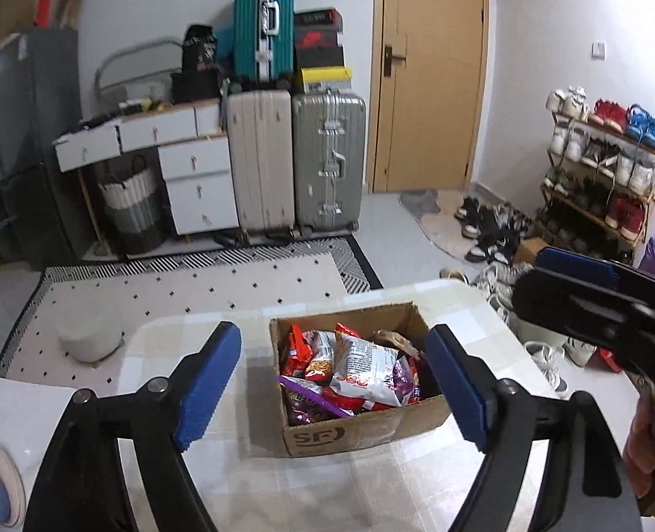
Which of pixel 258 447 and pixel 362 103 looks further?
pixel 362 103

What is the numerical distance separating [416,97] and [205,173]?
1684mm

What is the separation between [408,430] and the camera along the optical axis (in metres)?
0.33

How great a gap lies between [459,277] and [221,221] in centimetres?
135.8

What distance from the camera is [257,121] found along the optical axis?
129.1 centimetres

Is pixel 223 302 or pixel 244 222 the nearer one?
pixel 223 302

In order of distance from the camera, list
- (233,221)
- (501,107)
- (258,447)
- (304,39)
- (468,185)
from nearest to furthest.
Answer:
(258,447)
(304,39)
(233,221)
(501,107)
(468,185)

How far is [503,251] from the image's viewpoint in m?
1.55

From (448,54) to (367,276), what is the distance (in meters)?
1.95

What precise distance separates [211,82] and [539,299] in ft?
5.38

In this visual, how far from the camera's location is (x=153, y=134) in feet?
4.03

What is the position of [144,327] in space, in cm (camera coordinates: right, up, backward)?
(-39.6, -13.6, -53.0)

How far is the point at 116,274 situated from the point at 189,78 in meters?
1.20

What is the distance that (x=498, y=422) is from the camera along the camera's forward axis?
6.8cm

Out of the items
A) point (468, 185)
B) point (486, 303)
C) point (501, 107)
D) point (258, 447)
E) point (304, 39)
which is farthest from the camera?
point (468, 185)

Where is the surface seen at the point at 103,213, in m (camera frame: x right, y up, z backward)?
(-1.527, 0.330, -1.522)

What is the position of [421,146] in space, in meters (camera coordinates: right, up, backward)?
(0.799, 1.008, -2.237)

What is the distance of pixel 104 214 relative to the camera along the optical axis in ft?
5.02

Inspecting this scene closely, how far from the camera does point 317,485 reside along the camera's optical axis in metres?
0.30

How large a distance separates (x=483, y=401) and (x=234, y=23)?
164.1cm

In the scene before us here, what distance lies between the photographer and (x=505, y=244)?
1580 mm

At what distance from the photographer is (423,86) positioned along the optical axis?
1904 mm

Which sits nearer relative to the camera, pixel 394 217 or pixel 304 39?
pixel 304 39
